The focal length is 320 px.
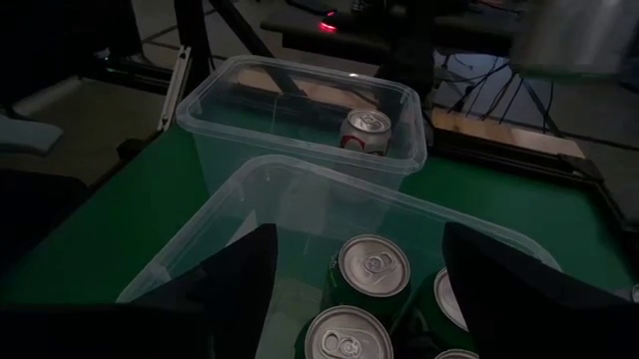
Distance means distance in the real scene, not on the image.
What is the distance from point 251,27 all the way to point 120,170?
0.303 meters

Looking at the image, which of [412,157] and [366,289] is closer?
[366,289]

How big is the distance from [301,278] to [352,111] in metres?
0.212

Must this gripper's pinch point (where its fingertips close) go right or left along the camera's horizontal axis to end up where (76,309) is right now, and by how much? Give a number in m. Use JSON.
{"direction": "left", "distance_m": 0.037}

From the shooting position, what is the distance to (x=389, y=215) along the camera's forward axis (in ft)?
0.932

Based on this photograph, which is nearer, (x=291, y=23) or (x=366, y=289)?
(x=366, y=289)

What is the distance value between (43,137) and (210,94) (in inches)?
24.71

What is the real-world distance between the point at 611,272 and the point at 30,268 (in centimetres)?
70.0

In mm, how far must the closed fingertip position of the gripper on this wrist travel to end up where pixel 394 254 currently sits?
154

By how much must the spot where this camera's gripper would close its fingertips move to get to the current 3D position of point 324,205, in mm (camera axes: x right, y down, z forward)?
(-8, 5, 193)

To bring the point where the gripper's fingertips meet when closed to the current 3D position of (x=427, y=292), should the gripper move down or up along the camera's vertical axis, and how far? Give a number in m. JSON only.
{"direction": "down", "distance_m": 0.063}

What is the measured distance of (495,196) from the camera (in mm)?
521

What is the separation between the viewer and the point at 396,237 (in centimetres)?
29.1

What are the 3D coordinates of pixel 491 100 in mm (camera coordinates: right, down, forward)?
(1453, -690, 2785)

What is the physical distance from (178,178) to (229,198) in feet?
0.833

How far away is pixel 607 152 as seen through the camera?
2391 millimetres

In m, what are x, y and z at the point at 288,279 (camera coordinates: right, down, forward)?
(-0.039, 0.111, 0.362)

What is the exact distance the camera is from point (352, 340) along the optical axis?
202 mm

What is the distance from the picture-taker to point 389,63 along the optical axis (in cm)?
50.7

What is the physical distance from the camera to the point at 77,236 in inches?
14.80

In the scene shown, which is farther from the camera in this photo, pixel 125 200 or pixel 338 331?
pixel 125 200

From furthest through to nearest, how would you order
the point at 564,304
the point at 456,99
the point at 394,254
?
the point at 456,99 > the point at 394,254 > the point at 564,304

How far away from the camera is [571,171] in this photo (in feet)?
1.911

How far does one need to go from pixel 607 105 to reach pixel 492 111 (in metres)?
1.387

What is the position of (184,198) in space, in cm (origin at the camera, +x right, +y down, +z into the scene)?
(-18.7, 2.5, 43.9)

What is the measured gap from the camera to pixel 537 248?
9.60 inches

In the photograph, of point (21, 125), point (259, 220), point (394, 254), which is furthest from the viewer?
point (21, 125)
